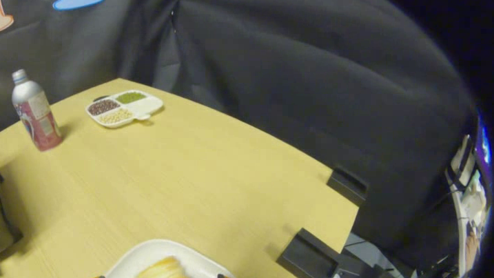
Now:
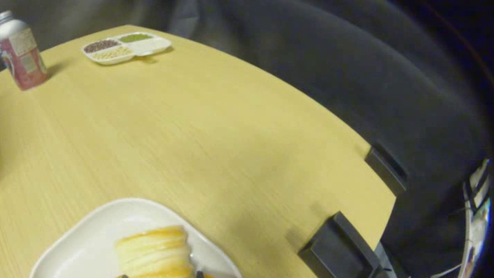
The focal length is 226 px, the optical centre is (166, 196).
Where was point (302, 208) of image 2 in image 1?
[276, 229]
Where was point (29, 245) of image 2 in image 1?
[82, 277]
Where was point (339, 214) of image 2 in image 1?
[302, 230]
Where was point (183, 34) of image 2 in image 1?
[169, 85]
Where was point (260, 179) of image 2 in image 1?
[244, 215]
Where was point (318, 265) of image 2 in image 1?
[293, 267]
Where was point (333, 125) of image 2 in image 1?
[301, 160]
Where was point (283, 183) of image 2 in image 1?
[261, 215]
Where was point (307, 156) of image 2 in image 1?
[279, 191]
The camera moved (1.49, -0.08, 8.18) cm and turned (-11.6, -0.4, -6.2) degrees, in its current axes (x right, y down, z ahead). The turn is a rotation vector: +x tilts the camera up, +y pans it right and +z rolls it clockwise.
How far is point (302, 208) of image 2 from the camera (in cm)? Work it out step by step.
In image 1: (276, 229)
Lens distortion: too large to triangulate
Depth ≈ 17.2 cm
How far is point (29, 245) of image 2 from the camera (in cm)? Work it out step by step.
In image 1: (82, 277)
Lens distortion: too large to triangulate
Depth ≈ 16.6 cm
